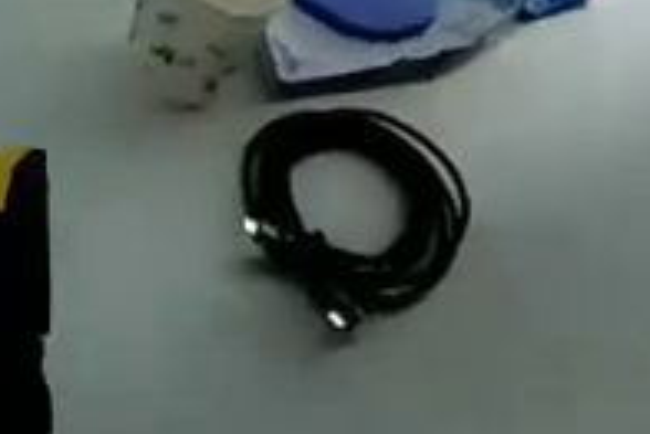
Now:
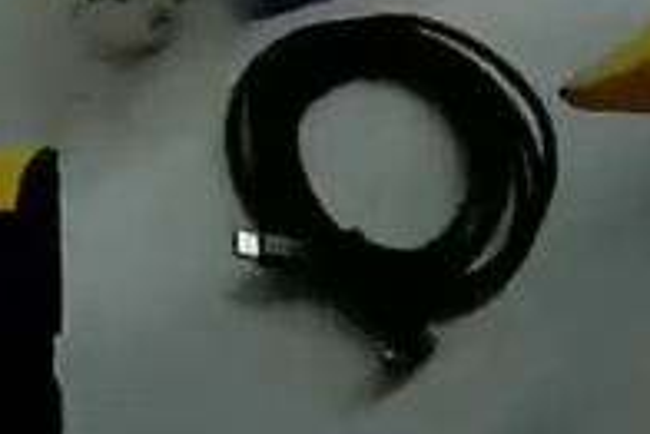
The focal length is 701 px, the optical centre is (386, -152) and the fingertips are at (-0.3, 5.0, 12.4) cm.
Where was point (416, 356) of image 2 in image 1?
[351, 329]
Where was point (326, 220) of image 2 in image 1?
[303, 230]
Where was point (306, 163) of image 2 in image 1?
[295, 195]
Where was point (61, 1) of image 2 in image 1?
[140, 64]
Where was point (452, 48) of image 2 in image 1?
[404, 139]
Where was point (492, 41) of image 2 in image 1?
[434, 138]
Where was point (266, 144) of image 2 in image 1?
[268, 181]
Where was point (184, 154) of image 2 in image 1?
[210, 180]
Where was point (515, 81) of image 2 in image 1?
[446, 164]
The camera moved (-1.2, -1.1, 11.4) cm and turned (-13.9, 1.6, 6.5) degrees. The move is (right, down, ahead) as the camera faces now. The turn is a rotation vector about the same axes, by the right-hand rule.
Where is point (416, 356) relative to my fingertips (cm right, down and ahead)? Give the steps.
Match in image 1: (351, 329)
Lens distortion: noticeable, but triangulation still works here
With the camera's turn undone = (351, 329) rotated by (13.9, -1.6, -6.5) degrees = (376, 113)
Disparity in y = 113 - 356 = -243 px
Pixels from centre = 113 - (-152) = 265 px
Depth = (focal length * move down - pixels from centre * move ahead) / disparity = (701 * (-1.1) - 265 * 11.4) / (-243) = (-771.1 - 3021) / (-243) = -3792.1 / (-243) = 15.6 cm
Right of the camera: about 0.8 cm
Down from the camera: about 14.0 cm
From the fingertips = (right, down, depth) - fingertips = (0.8, 14.0, 15.6) - (-0.3, 5.0, 12.4) = (1.1, 9.0, 3.2) cm
Would the fingertips close on that exact spot? no
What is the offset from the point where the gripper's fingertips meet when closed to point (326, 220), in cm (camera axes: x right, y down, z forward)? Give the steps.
Match in image 1: (303, 230)
Lens distortion: too large to triangulate
Depth: about 17.8 cm
Right of the camera: about -1.7 cm
Down from the camera: about 10.5 cm
From the fingertips = (right, down, depth) - fingertips = (-1.7, 10.5, 17.8) - (-0.3, 5.0, 12.4) = (-1.4, 5.5, 5.4) cm
Would the fingertips close on that exact spot? no
